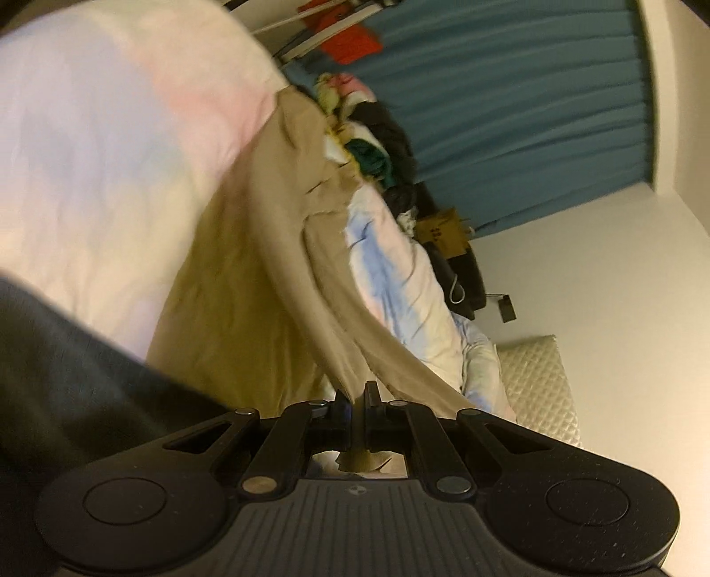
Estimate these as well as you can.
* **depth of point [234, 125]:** 40.2 cm
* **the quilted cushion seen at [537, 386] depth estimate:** 156.4 cm
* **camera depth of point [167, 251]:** 27.0 cm
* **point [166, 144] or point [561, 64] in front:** point [166, 144]
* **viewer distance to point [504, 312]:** 193.5 cm
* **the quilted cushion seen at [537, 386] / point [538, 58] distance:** 178.8 cm
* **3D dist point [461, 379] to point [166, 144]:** 120.4 cm
